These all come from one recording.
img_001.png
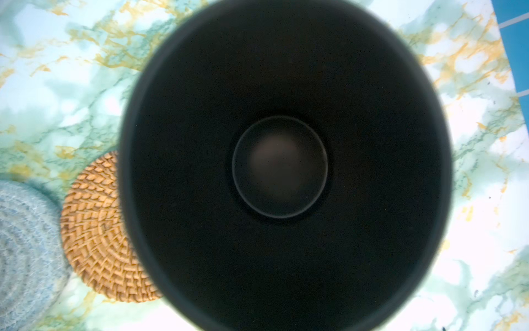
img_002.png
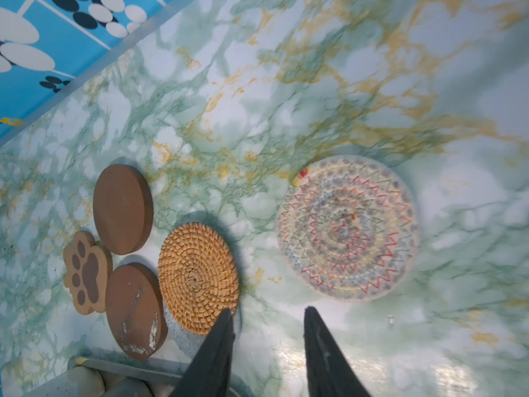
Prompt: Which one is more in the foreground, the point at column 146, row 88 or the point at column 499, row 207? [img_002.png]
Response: When the point at column 146, row 88 and the point at column 499, row 207 are compared by distance to the camera, the closer is the point at column 499, row 207.

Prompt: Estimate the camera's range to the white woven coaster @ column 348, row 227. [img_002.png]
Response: The white woven coaster @ column 348, row 227 sits 17.0 cm from the camera.

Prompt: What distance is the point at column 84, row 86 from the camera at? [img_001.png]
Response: The distance between the lens and the point at column 84, row 86 is 14.0 cm.

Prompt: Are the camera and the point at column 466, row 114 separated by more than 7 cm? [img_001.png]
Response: yes

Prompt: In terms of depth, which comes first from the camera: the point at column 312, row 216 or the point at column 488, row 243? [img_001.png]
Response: Of the point at column 312, row 216 and the point at column 488, row 243, the shallower in depth is the point at column 312, row 216.

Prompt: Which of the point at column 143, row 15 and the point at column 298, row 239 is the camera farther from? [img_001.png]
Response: Comparing how far the point at column 143, row 15 and the point at column 298, row 239 are from the camera, the farther is the point at column 143, row 15.

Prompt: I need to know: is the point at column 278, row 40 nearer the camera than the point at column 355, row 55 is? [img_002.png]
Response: no

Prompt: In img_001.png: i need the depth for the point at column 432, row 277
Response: The camera sees the point at column 432, row 277 at a depth of 15.2 cm.

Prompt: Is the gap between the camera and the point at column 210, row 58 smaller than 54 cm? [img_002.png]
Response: yes

